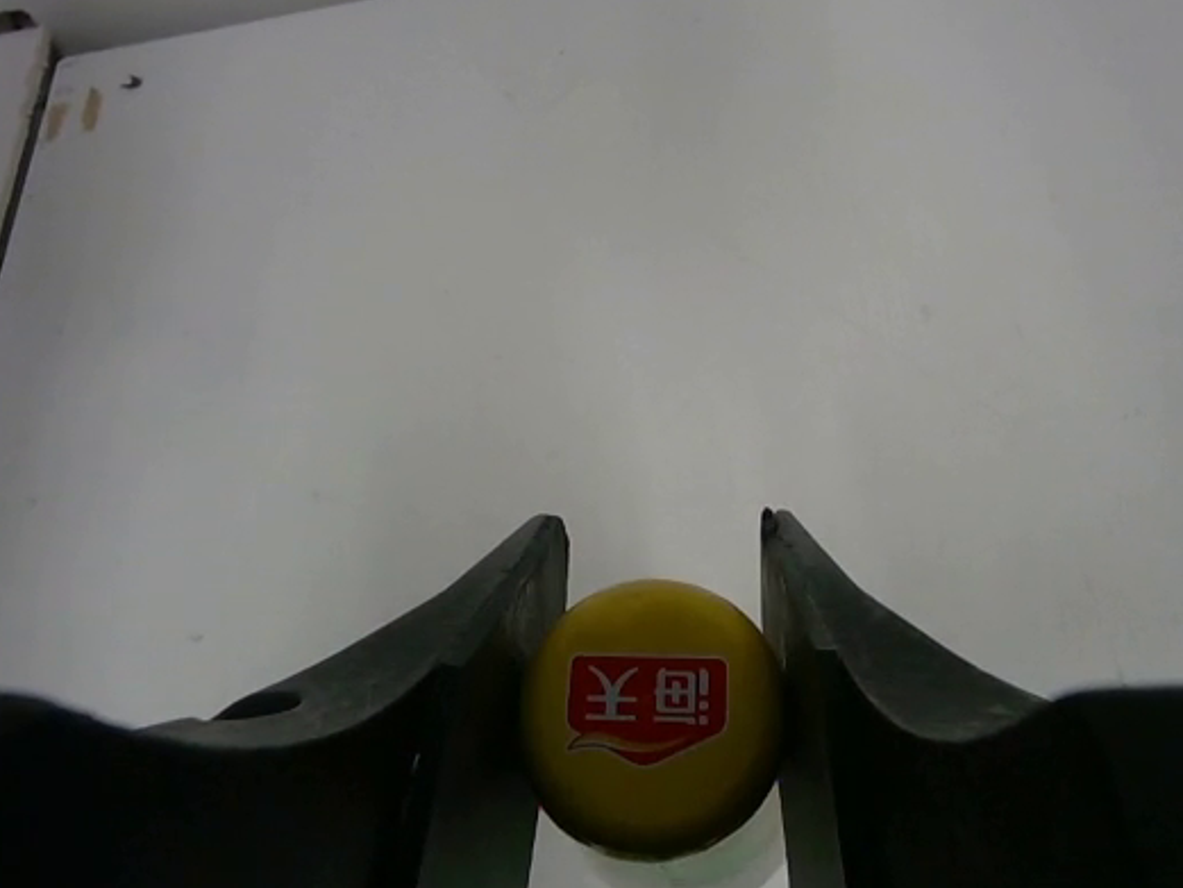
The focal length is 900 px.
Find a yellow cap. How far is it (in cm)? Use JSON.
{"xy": [650, 700], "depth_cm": 10.5}
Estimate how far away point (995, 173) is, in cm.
37.0
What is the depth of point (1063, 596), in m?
0.291
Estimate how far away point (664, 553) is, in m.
0.312
